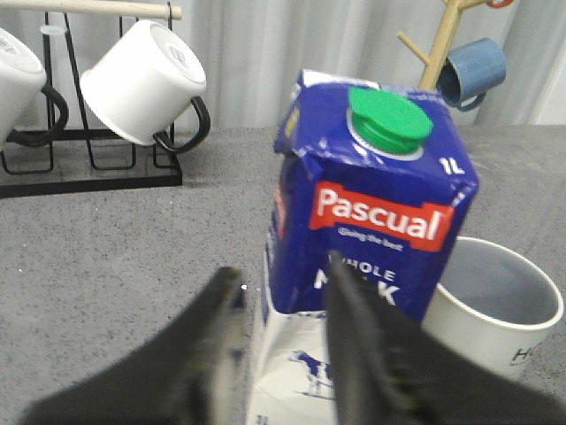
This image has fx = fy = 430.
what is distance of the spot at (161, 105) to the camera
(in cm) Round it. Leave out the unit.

42

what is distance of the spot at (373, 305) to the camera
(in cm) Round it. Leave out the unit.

9

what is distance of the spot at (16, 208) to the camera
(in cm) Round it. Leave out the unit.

42

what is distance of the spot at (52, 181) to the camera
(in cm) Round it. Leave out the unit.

45

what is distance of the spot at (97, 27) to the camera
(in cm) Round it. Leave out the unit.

49

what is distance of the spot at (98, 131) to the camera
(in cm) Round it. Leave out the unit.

55

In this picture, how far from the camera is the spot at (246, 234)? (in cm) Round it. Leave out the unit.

43

